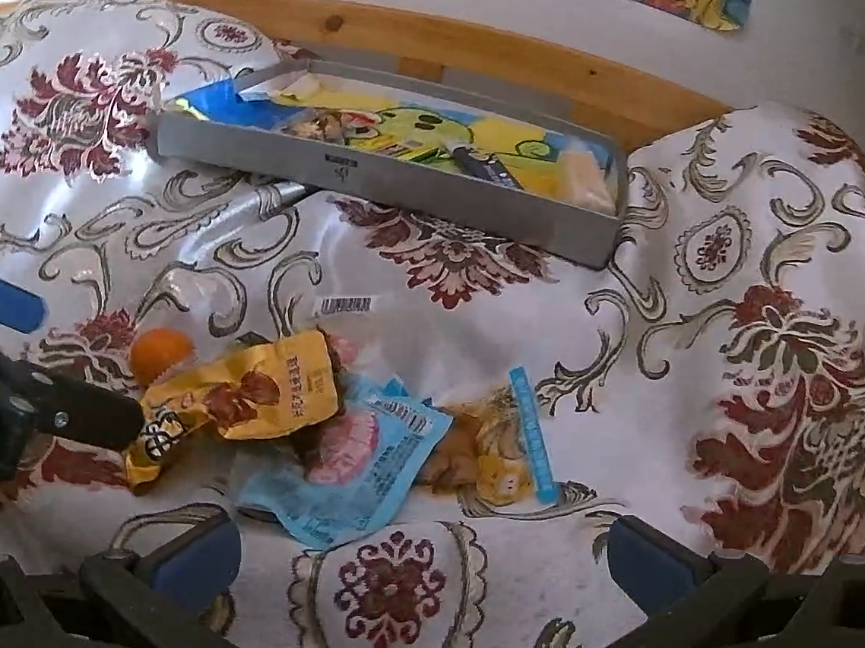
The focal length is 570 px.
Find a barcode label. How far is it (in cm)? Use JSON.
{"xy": [331, 304], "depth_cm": 30.0}
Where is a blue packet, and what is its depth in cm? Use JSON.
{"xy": [331, 499], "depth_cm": 20.4}
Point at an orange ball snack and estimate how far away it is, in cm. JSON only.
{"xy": [157, 349], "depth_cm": 26.1}
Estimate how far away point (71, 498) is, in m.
0.180
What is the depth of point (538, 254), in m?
0.347
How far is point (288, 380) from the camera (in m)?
0.238
